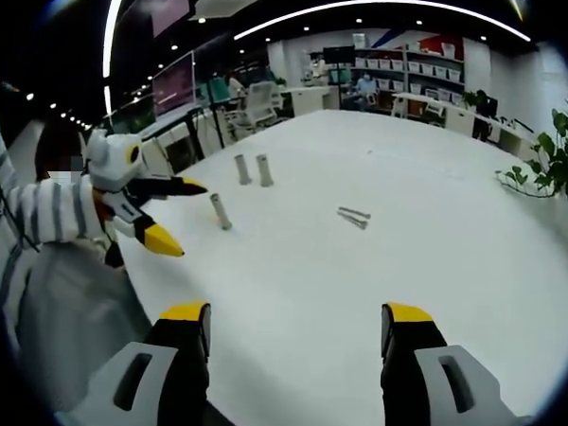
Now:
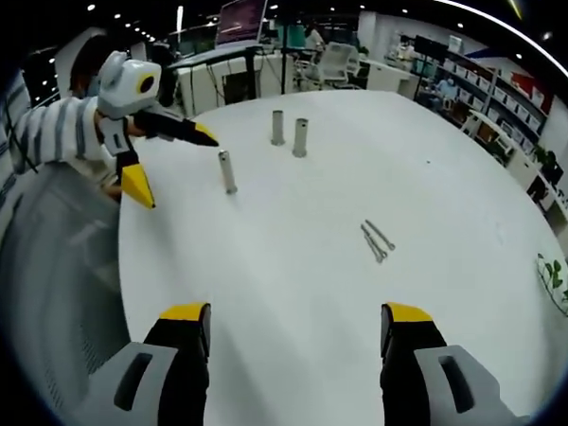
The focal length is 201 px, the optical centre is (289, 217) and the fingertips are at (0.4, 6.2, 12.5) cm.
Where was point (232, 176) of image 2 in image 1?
[225, 214]
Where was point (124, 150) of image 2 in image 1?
[138, 216]
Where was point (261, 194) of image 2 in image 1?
[252, 221]
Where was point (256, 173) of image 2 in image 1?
[240, 209]
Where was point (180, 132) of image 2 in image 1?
[170, 189]
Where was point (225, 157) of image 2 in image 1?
[217, 198]
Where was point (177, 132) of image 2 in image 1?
[168, 189]
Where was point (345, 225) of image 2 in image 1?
[324, 218]
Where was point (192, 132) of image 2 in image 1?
[182, 185]
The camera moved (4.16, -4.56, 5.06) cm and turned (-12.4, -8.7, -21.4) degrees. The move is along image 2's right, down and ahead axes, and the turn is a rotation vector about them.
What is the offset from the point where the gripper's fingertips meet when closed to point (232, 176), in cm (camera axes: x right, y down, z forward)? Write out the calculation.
Same point in image 1: (225, 214)
Lens distortion: small
Without the rotation = (225, 214) rotated by (12.4, 8.7, 21.4) degrees = (269, 154)
Parallax in x = 269 - 232 = 37 px
Pixels from centre = 269 - 289 = -20 px
Depth = (focal length · move right - pixels from centre · move ahead) / parallax = (201 · 4.16 - (-20) · 5.06) / 37 = (836.16 - (-101.2)) / 37 = 937.36 / 37 = 25.3 cm
Right of the camera ≈ -7.6 cm
Down from the camera ≈ -5.4 cm
Offset = (right, down, depth) - fingertips = (-7.6, -5.4, 25.3) - (0.4, 6.2, 12.5) = (-8.0, -11.6, 12.8) cm
If I closed now, would that point be between the fingertips? no
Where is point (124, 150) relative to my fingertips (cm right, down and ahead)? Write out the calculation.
Same point in image 1: (138, 216)
Lens distortion: too large to triangulate
Depth by eye ≈ 14.0 cm
Right of the camera ≈ -16.4 cm
Down from the camera ≈ -6.6 cm
Offset = (right, down, depth) - fingertips = (-16.4, -6.6, 14.0) - (0.4, 6.2, 12.5) = (-16.8, -12.8, 1.5) cm
If I closed now, would that point be between the fingertips? no
